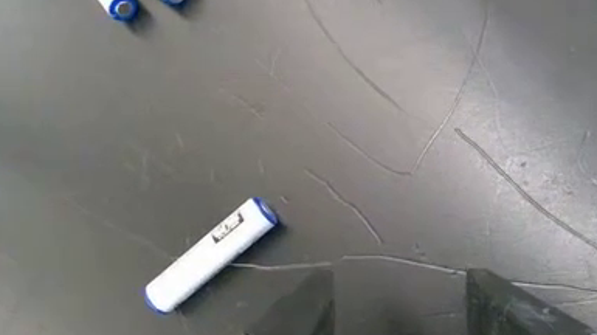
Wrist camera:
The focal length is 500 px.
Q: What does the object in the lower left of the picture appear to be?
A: A white battery with blue ends
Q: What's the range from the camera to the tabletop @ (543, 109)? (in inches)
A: In camera coordinates, the tabletop @ (543, 109) has a depth of 5.1 inches.
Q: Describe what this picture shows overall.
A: A white cylinder with blue ends, which looks like a battery, lies on a scuffed dark grey surface. The ends of two similar items show at the top edge. Dark gripper fingertips are visible along the bottom.
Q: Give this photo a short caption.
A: Gripper over batteries on a scratched grey surface
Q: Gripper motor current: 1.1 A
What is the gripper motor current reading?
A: 1.1 A
